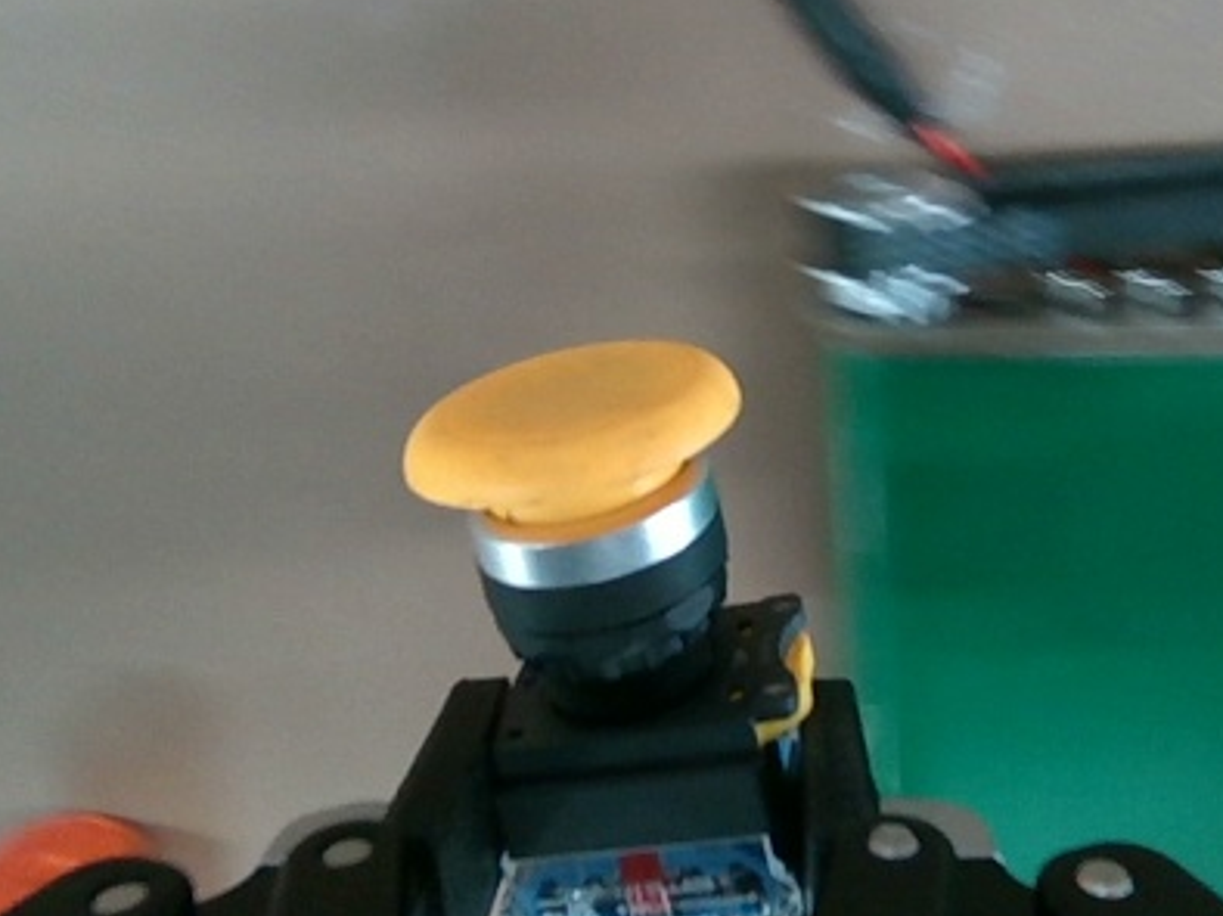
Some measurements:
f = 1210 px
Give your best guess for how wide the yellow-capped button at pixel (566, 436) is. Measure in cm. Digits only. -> 3.5
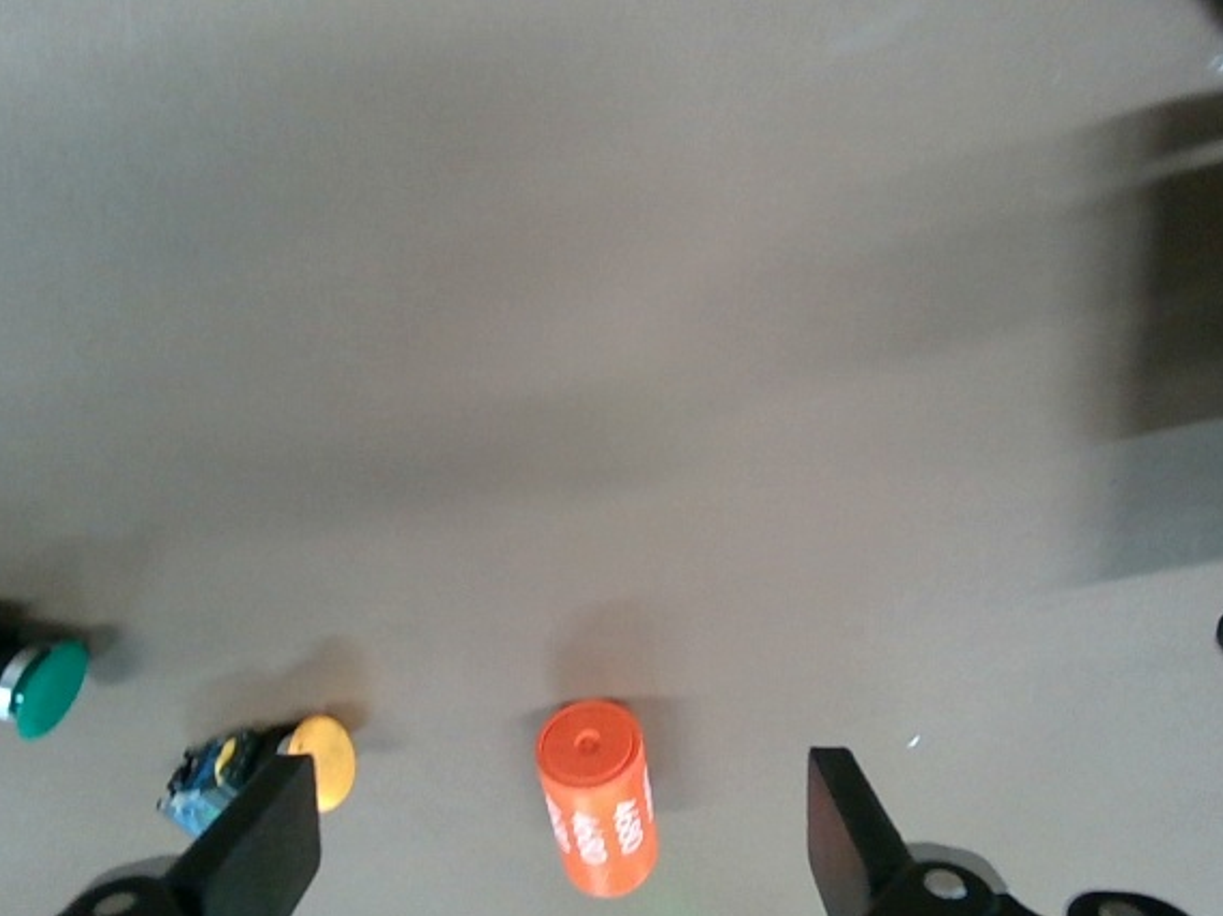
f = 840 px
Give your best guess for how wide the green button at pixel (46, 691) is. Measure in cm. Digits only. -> 2.2
